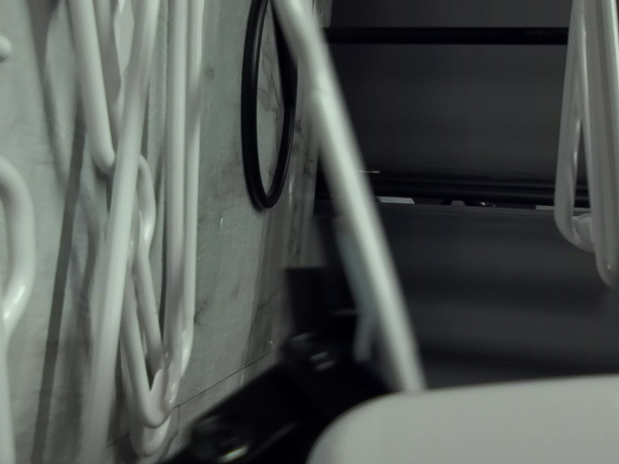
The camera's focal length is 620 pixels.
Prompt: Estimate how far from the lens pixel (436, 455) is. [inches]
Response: 2.8 inches

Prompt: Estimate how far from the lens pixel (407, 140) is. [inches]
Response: 34.9 inches

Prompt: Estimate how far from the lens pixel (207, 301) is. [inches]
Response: 11.9 inches

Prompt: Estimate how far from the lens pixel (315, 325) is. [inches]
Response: 4.5 inches

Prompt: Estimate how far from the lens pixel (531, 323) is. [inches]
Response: 33.8 inches

